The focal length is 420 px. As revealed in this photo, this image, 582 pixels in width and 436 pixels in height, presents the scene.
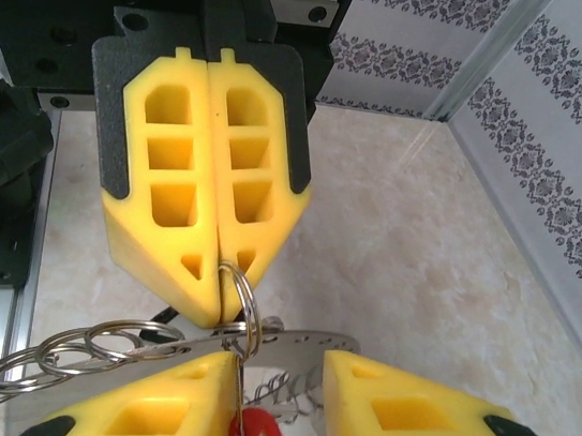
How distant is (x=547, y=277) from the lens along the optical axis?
27.52 inches

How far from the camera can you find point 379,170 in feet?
2.33

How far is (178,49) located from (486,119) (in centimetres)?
86.2

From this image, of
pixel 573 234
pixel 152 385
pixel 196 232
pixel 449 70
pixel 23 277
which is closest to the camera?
pixel 152 385

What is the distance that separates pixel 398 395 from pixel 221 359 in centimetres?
3.4

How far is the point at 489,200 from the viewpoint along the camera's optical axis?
771 mm

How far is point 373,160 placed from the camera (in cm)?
72.3

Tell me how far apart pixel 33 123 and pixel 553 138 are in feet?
2.49

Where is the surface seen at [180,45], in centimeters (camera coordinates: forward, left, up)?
(10.4, 2.8, 4.3)

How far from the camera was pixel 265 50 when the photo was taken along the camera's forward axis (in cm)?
10.9

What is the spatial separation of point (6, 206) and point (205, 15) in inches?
15.72

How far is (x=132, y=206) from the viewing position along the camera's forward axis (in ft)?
0.30

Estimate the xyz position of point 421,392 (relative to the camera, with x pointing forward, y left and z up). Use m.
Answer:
(0.072, -0.022, -0.030)

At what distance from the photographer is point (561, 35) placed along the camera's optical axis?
708 millimetres

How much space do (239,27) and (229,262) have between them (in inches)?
2.40

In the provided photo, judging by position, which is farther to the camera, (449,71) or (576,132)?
(449,71)

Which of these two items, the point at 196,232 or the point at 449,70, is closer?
the point at 196,232

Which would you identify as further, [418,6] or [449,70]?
[449,70]

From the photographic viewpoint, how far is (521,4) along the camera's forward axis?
0.74m

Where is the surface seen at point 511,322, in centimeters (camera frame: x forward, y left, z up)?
(61.1, -31.6, -15.1)

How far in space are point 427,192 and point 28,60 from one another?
2.227ft

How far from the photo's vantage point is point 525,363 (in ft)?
1.89

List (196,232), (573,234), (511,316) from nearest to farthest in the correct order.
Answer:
(196,232) < (511,316) < (573,234)
